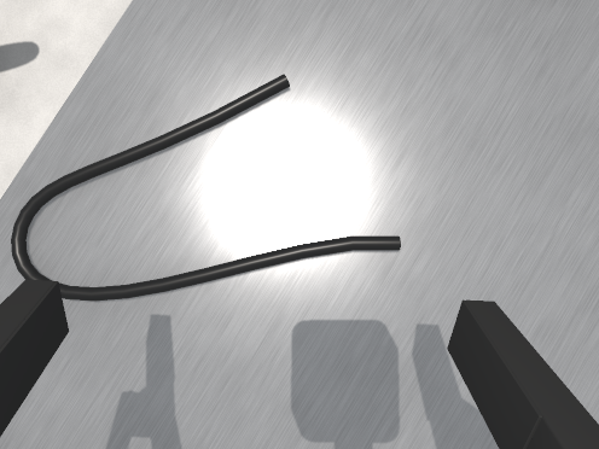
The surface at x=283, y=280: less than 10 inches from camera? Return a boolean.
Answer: True
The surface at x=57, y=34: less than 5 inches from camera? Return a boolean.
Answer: False
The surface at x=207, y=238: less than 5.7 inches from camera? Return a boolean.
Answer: False
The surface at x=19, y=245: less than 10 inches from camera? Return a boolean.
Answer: True
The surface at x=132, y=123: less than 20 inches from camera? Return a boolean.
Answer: True
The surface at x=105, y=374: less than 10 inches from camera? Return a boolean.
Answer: True
